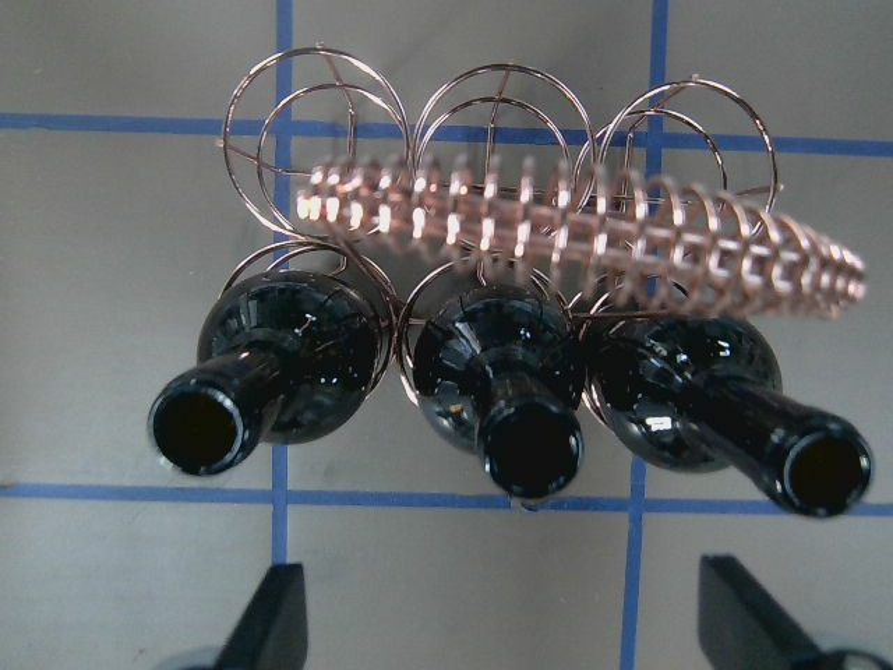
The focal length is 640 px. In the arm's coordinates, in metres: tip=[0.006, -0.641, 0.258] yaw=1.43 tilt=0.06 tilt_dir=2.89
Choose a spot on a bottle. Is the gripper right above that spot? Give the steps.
Bottle: at (289, 338)
Where the gripper would land: (467, 410)
Error right in the image ≈ -0.068 m
Error up in the image ≈ 0.057 m
Image right, in the arm's axes = (cos(yaw), sin(yaw)) = (cos(1.43), sin(1.43)) = (0.140, 0.990)
Image up, in the arm's axes = (-sin(yaw), cos(yaw)) = (-0.990, 0.140)
Move = error right × image right + error up × image up = -0.068 × (0.140, 0.990) + 0.057 × (-0.990, 0.140) = (-0.066, -0.059) m
New position = tip + move = (0.006, -0.641) + (-0.066, -0.059) = (-0.060, -0.700) m
Distance to move = √((-0.066)² + (-0.059)²) = 0.089 m
Lined up (within 0.02 m)? 0.089 ≥ 0.02, so no
